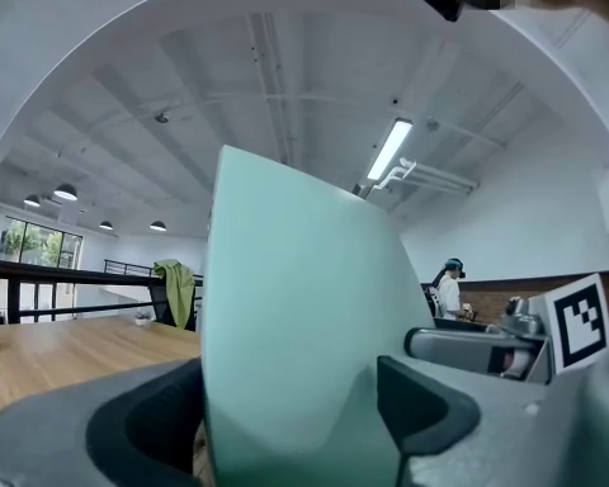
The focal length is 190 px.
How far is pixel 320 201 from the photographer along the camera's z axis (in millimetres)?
151

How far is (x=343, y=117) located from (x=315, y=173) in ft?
5.21

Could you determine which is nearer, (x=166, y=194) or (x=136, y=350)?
(x=136, y=350)

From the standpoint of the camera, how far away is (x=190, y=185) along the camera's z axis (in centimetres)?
505.0

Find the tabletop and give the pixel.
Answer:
(43, 355)

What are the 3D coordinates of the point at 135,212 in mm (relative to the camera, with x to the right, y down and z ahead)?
(-6396, -1365, 5798)

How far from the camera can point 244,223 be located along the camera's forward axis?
0.11 metres

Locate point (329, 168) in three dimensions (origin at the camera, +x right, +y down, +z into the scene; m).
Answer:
(0.493, -1.501, 3.711)

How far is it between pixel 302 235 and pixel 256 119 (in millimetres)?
3424

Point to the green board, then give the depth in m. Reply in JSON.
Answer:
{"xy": [296, 393], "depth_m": 0.075}

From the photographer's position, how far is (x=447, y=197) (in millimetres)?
2973

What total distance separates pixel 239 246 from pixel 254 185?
0.161ft

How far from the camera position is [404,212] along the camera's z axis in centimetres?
430.2

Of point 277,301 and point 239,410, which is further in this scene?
point 277,301

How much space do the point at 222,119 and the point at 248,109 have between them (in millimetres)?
553

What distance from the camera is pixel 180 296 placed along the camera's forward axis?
4.683ft

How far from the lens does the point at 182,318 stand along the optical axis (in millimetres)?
1388

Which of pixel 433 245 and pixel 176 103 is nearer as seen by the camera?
pixel 176 103

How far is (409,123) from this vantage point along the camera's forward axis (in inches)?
66.12
